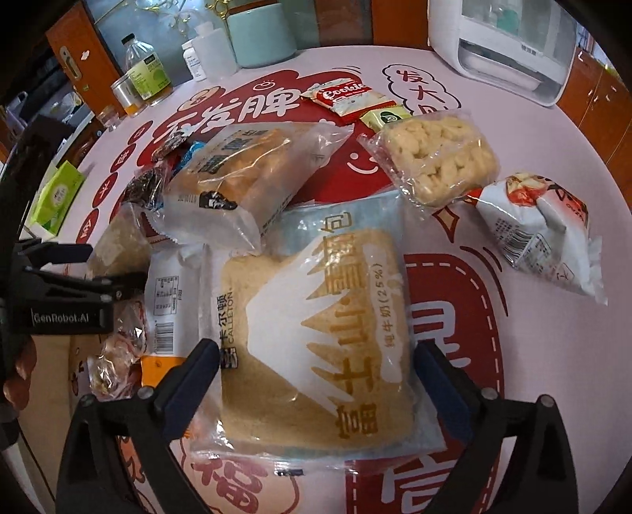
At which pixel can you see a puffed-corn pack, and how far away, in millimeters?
[439,158], 123 millimeters

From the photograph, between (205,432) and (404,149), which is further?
(404,149)

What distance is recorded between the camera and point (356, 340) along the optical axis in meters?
0.091

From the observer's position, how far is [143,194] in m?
0.178

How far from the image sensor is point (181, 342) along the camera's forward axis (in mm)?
117

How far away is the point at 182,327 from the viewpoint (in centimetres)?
12.1

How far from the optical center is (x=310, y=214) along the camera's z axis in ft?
0.498

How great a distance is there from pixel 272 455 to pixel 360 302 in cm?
8.1

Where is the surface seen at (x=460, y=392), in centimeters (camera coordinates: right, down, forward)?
(4.9, 4.0, 6.4)

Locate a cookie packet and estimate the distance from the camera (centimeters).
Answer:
[348,99], 18.8 centimeters

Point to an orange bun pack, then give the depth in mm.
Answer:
(245, 170), 119 mm

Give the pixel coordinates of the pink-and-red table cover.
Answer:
[553, 356]

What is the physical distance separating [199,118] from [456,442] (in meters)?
0.409

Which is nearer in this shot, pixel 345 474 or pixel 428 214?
pixel 345 474

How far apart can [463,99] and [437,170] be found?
0.206 metres

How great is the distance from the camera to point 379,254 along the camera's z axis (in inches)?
4.27

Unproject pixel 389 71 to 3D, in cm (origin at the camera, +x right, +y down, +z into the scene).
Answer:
(10.2, -28.3, 24.1)

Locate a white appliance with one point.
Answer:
(510, 48)

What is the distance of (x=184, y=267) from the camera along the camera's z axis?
13.6 cm

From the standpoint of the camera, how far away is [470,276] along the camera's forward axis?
0.126 m

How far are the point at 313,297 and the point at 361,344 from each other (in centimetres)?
2.7

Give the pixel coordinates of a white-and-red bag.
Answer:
[545,222]

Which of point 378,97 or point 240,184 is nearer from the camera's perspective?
point 240,184
